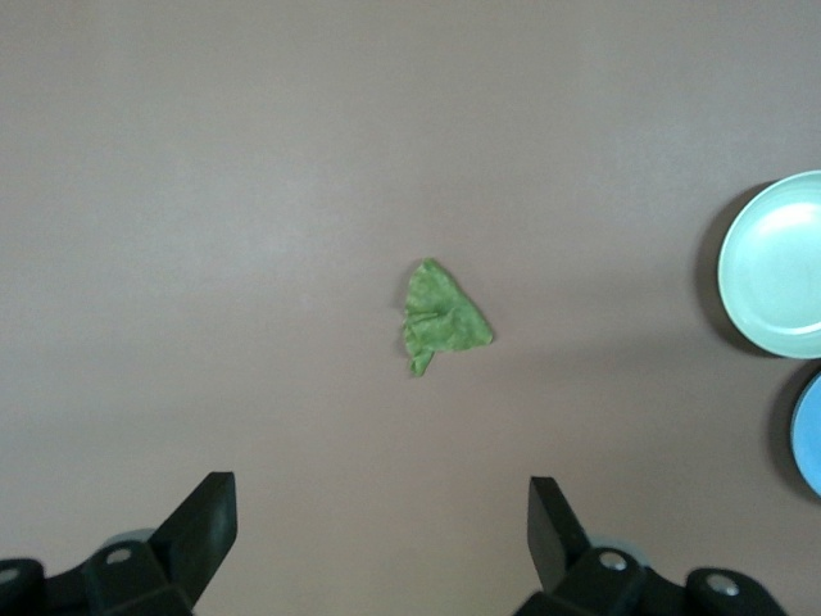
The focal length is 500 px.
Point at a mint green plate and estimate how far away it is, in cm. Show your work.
Location: (776, 263)
Edge pixels: (769, 186), (769, 352)
Size in pixels = 352 - 186 = 166 px
Physical size ≈ 17.5 cm
Depth = focal length · physical size / size in pixels = 500 · 17.5 / 166 = 52.7 cm
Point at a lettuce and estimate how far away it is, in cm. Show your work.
Location: (439, 322)
Edge pixels: (414, 269), (451, 350)
Size in pixels = √((451 - 414)² + (350 - 269)²) = 89 px
Physical size ≈ 10.1 cm
Depth = focal length · physical size / size in pixels = 500 · 10.1 / 89 = 56.7 cm
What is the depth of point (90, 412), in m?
0.593
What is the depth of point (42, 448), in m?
0.601
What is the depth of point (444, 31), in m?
0.526
